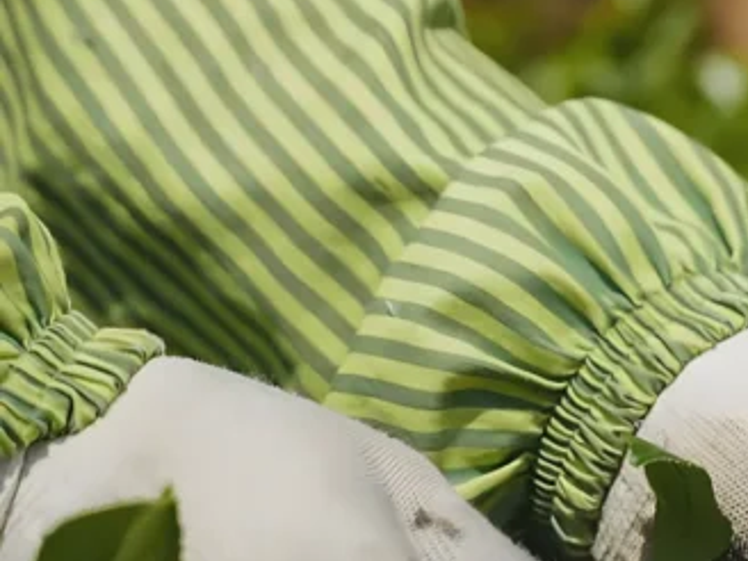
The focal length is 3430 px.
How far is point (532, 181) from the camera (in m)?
0.879
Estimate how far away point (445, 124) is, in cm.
91.4
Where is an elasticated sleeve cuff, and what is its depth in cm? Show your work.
Location: (562, 309)
Endpoints: (425, 450), (712, 153)
Span in the image = sqrt((712 - 425)^2 + (450 - 153)^2) = 413 px
True span: about 10.5 cm
Depth = focal length * true span / span in the image = 3430 * 10.5 / 413 = 87.2 cm
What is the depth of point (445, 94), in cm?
92.9
